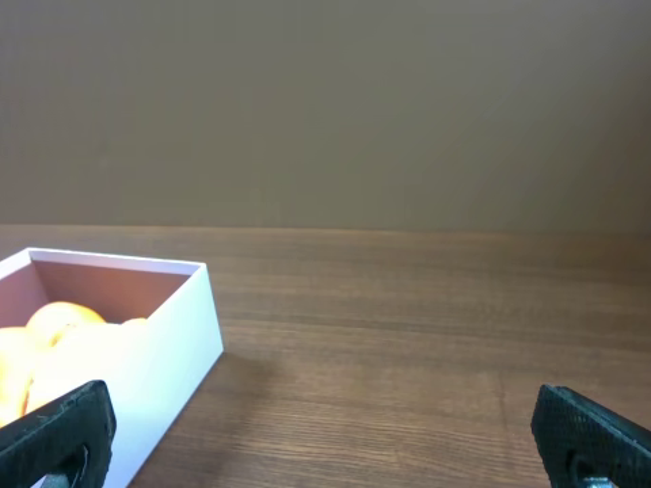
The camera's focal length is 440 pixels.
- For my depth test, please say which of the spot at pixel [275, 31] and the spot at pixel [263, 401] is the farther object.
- the spot at pixel [275, 31]
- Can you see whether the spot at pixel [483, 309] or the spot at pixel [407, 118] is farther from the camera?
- the spot at pixel [407, 118]
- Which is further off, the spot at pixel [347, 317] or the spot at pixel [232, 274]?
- the spot at pixel [232, 274]
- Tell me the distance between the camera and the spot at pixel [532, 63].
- about 51.2 centimeters
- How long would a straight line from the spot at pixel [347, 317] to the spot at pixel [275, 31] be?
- about 36.0 centimeters
